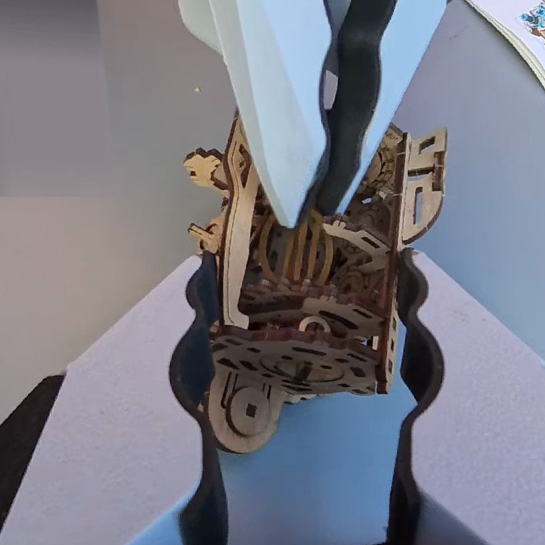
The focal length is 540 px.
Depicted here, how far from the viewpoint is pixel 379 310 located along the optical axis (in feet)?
0.460

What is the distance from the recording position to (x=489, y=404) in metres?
0.082

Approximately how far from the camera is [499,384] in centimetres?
8.6

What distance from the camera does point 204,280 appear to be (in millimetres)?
127

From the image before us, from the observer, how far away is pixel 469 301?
0.108 m

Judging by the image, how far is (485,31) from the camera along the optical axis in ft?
0.969
